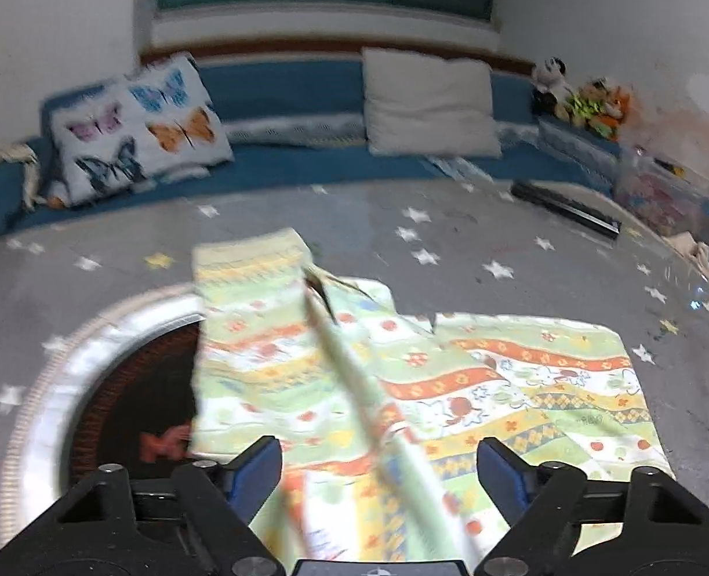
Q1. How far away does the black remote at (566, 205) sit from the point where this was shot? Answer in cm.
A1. 53.4 cm

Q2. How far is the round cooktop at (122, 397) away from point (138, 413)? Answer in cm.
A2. 2.1 cm

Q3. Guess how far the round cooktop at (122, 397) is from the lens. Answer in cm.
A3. 25.6 cm

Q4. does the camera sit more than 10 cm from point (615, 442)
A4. yes

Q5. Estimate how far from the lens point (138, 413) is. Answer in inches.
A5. 9.7 in

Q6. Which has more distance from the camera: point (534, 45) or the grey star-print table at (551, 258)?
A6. point (534, 45)

